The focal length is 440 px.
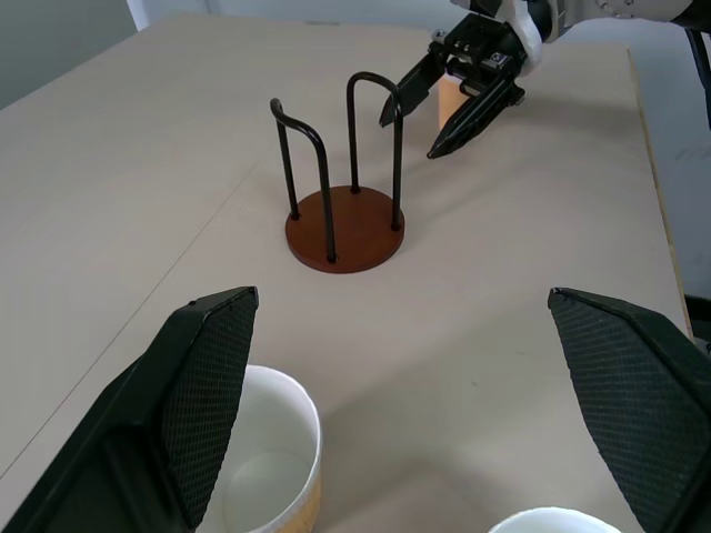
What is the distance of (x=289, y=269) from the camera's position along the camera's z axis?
364mm

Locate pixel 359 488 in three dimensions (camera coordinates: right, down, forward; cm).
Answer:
(0.2, 12.8, 25.2)

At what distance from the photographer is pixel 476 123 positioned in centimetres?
32.5

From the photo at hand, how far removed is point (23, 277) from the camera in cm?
37.9

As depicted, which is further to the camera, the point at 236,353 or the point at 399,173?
the point at 399,173

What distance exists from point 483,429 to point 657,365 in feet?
0.726

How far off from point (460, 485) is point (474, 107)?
0.259 meters

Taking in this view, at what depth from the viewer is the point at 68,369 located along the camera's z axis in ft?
1.042

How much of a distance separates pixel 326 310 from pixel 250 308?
23.4cm

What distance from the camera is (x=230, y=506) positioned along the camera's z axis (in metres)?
0.247

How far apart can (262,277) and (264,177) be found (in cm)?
13.5

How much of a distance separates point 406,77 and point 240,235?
199mm

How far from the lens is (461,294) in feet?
1.095

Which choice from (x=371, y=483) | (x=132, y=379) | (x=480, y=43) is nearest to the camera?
(x=132, y=379)

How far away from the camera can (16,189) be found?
0.464 m

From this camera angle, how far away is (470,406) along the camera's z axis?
27.9cm

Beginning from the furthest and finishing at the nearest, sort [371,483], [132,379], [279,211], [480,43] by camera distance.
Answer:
1. [279,211]
2. [480,43]
3. [371,483]
4. [132,379]

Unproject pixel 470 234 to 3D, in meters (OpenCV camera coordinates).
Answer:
(0.097, -0.028, 0.373)

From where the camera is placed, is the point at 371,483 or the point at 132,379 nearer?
the point at 132,379

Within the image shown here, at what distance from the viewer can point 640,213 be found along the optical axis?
1.247ft

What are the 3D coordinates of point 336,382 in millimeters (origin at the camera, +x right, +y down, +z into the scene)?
(-14, 78, 295)

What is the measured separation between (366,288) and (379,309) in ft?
0.075

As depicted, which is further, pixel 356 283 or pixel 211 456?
pixel 356 283
